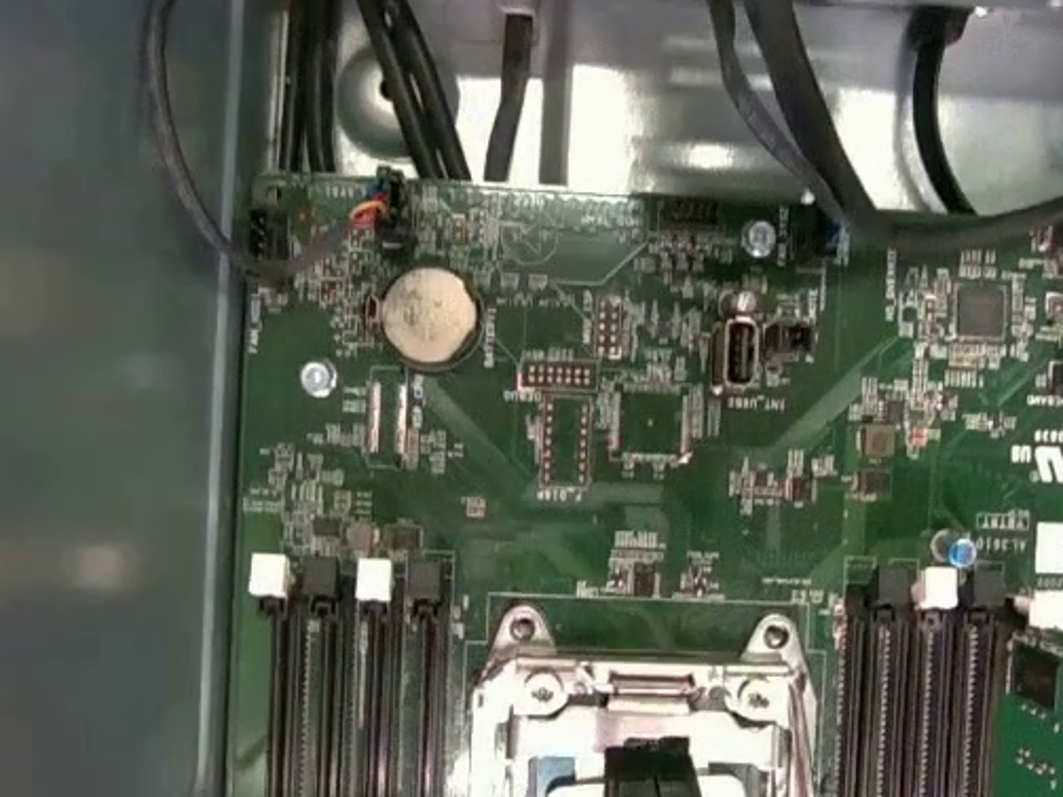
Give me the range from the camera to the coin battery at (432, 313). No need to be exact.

Close to 18 cm.

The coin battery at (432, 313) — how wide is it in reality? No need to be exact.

Maybe 2 cm.

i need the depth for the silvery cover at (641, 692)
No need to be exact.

Roughly 18 cm from the viewpoint.

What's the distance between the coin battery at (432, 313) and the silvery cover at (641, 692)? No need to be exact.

About 9 cm, straight-line.

